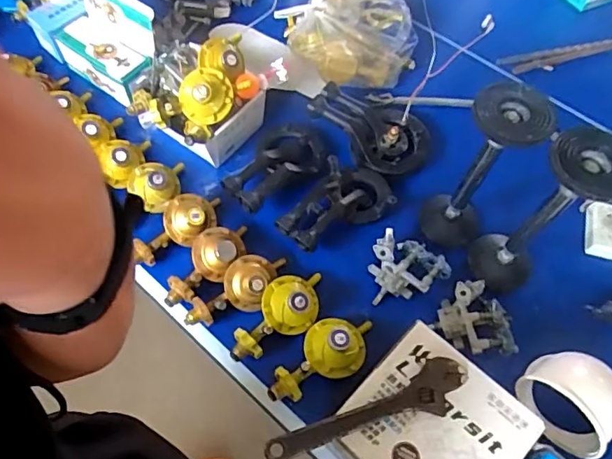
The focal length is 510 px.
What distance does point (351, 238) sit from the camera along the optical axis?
83.3 cm

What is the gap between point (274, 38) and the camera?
3.519 feet

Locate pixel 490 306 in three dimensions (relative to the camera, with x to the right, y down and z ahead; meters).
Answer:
(0.264, 0.112, 0.767)

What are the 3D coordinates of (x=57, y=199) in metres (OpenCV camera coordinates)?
(-0.065, -0.008, 0.130)

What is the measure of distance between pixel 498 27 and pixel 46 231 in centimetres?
131.6

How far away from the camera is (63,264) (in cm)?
13.6

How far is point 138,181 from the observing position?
0.817 metres

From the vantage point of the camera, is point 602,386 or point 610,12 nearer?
point 602,386

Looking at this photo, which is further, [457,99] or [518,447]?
[457,99]

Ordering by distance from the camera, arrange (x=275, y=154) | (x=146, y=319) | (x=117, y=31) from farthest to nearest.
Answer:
(x=146, y=319), (x=117, y=31), (x=275, y=154)

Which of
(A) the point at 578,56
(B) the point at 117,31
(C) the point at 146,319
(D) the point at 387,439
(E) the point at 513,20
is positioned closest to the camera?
(D) the point at 387,439

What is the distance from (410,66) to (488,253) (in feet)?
1.346

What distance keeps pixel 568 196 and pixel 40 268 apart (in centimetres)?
64.8

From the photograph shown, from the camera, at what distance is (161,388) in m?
1.429

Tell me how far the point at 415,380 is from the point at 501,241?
31.6 cm

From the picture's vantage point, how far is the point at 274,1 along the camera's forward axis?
1.112m

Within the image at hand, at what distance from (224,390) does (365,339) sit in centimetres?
81.9

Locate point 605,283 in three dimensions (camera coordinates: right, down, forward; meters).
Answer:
(0.457, 0.084, 0.834)

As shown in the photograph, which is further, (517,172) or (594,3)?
(594,3)

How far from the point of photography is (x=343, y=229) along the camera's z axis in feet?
2.773

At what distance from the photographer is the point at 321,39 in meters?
0.985

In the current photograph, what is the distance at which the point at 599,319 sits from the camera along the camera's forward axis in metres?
0.798

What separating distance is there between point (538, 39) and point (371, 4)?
46.4cm
